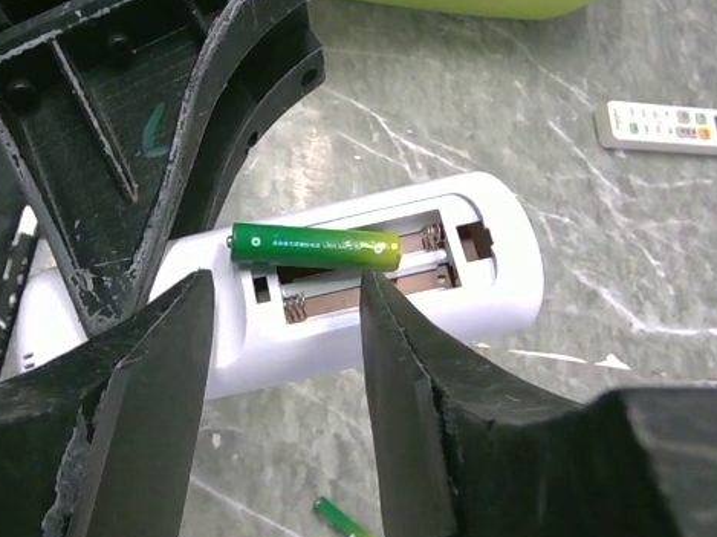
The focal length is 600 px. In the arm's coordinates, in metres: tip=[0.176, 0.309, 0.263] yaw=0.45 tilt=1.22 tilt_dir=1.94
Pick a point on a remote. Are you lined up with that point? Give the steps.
Remote: pixel (479, 279)
Going straight down, the gripper lands at: (278, 296)
Gap right in the picture ~ 0.051 m
Gap up in the picture ~ 0.004 m
Picture right, in the arm's axes = (cos(yaw), sin(yaw)) = (cos(0.45), sin(0.45)) = (0.900, 0.435)
Picture up, in the arm's axes = (-sin(yaw), cos(yaw)) = (-0.435, 0.900)
Move = gap right * picture right + gap up * picture up = 0.051 * (0.900, 0.435) + 0.004 * (-0.435, 0.900) = (0.044, 0.026) m
Target = tip + move = (0.176, 0.309) + (0.044, 0.026) = (0.220, 0.335) m
Length of the move = sqrt(0.044**2 + 0.026**2) = 0.051 m
Lined up (within 0.02 m)? 0.051 >= 0.02, so no
